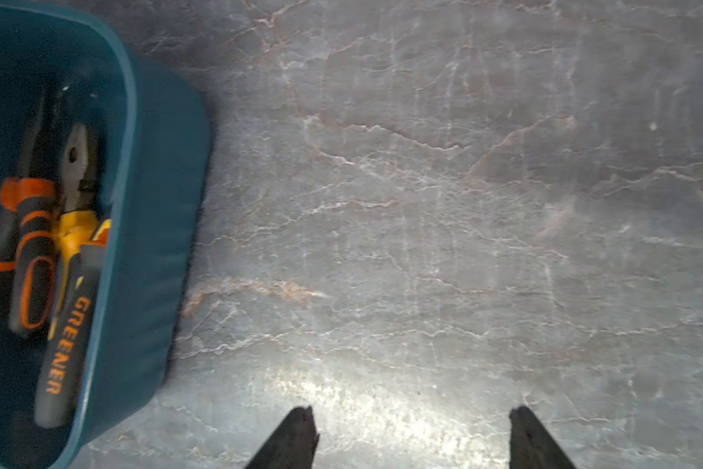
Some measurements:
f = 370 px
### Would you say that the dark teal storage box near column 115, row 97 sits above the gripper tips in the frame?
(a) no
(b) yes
b

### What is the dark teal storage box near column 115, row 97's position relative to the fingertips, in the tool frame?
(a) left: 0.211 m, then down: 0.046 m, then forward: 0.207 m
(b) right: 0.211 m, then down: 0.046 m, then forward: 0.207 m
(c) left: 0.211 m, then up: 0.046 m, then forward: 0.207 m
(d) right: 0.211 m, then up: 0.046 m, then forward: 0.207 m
c

